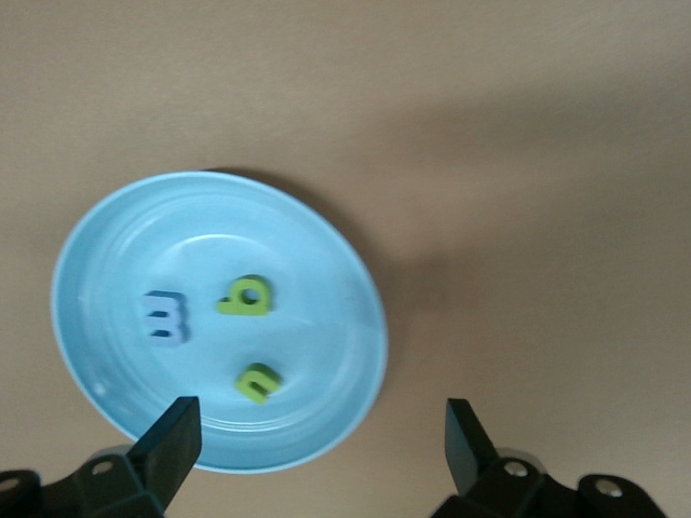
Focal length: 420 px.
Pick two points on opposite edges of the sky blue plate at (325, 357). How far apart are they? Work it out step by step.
True size ≈ 19.8 cm
Opposite edges: (62, 252), (379, 390)
Apparent size = √((379 − 62)² + (390 − 252)²) = 346 px
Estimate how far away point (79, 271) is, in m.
0.247
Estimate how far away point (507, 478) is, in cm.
10.1
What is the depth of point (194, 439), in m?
0.147
